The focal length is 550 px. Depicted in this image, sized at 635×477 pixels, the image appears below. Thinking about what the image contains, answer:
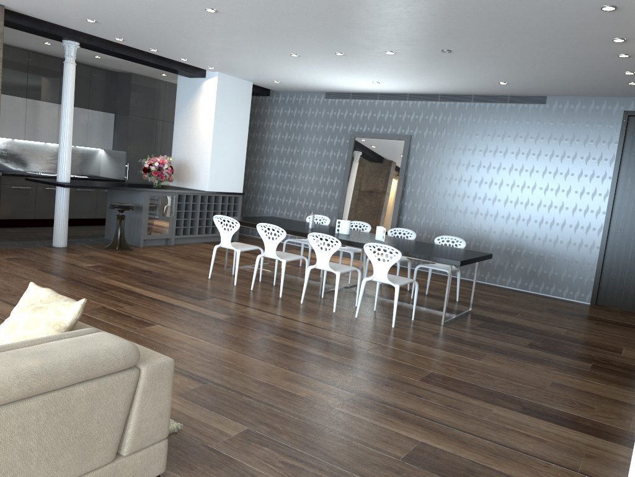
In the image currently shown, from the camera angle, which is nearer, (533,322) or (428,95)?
(533,322)

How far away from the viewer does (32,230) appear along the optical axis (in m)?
9.16

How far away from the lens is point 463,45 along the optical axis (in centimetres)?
592

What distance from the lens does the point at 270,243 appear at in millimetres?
6410

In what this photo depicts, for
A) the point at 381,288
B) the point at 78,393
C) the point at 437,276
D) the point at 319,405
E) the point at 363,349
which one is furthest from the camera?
the point at 437,276

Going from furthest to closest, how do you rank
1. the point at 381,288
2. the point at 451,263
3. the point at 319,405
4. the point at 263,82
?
the point at 263,82 → the point at 381,288 → the point at 451,263 → the point at 319,405

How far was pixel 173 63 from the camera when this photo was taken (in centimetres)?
899

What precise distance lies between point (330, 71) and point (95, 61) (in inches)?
177

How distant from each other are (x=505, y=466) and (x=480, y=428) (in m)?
0.45

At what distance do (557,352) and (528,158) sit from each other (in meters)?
4.02

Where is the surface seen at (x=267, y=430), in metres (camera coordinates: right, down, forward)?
(-0.28, 1.08, 3.12)

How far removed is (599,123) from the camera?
7.93 meters

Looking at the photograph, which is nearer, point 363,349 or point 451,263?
point 363,349

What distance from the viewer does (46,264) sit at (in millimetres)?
6708

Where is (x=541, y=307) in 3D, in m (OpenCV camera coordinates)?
(3.03, 0.94, 7.46)

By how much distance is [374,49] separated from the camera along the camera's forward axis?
6.57 metres

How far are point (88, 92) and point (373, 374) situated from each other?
8.70 m

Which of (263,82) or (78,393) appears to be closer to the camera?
(78,393)

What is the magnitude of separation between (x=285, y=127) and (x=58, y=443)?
945 centimetres

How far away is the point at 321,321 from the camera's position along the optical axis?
18.1ft

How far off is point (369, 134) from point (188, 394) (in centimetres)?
727

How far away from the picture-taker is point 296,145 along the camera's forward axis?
427 inches

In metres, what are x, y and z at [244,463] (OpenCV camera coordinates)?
(-0.37, 1.12, 2.75)
